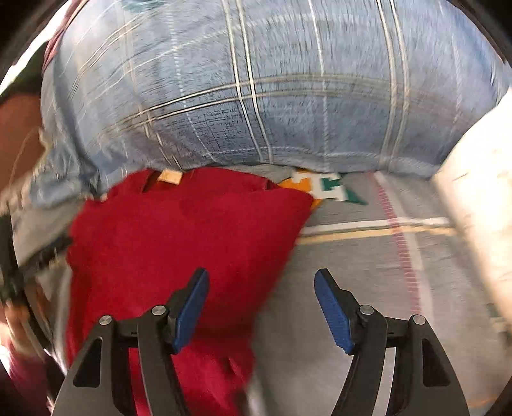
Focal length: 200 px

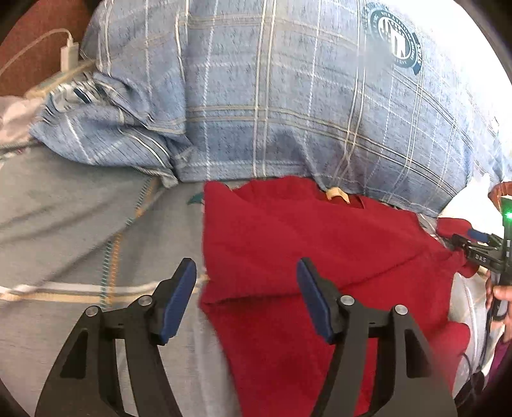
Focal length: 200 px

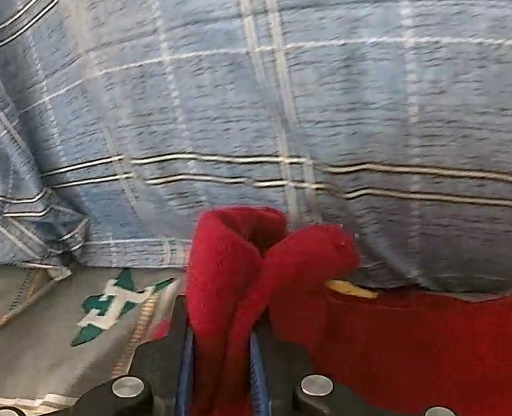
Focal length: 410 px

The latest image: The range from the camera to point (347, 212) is 23.5 centimetres.
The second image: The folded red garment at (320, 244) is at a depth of 19.7 centimetres.
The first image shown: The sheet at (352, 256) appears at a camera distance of 14.4 centimetres.
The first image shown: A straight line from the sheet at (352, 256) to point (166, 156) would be 23.1 centimetres long.
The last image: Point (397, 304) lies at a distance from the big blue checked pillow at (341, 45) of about 16.1 centimetres.
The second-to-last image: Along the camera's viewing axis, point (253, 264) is 17.6 centimetres out.
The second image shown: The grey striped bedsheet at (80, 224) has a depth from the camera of 13.8 centimetres.
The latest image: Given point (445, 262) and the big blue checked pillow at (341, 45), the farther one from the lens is point (445, 262).
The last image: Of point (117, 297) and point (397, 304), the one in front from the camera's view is point (397, 304).
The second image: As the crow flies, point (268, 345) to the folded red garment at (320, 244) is 11.4 centimetres.
